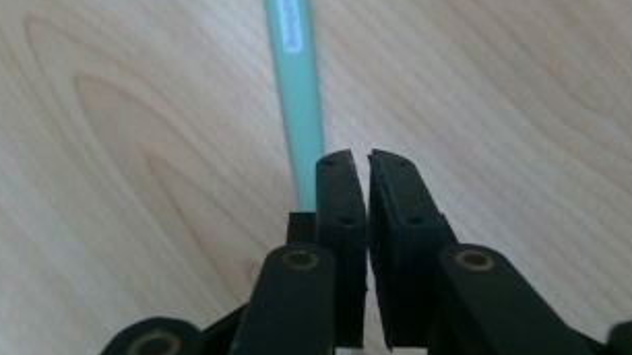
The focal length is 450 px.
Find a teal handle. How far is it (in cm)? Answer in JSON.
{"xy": [292, 42], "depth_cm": 15.7}
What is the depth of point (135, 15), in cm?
16.0
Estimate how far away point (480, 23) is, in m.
0.169
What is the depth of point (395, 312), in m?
0.077
